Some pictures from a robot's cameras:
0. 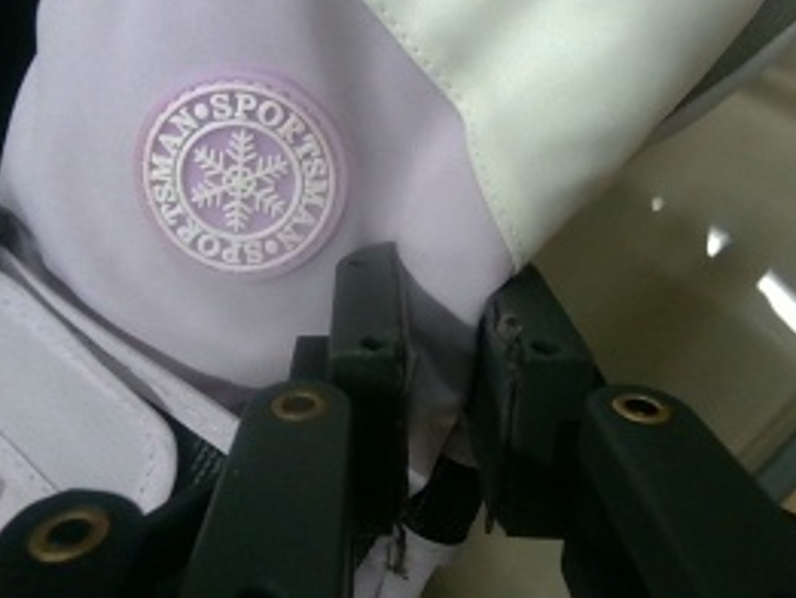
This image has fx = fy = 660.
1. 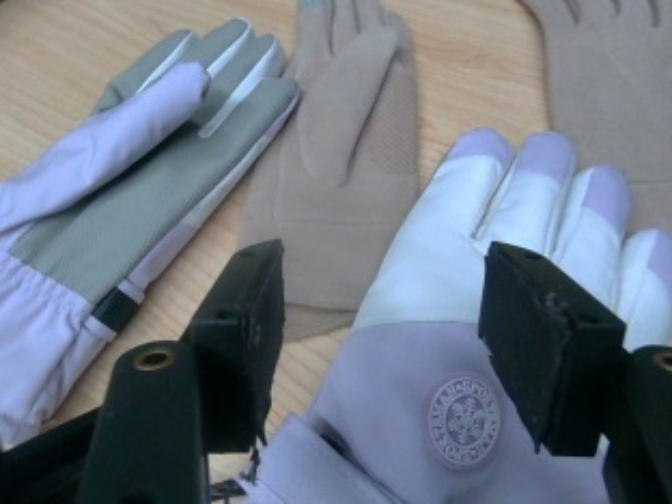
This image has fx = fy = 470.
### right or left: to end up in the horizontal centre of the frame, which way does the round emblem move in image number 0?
Right.

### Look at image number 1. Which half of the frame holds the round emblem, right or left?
Right.

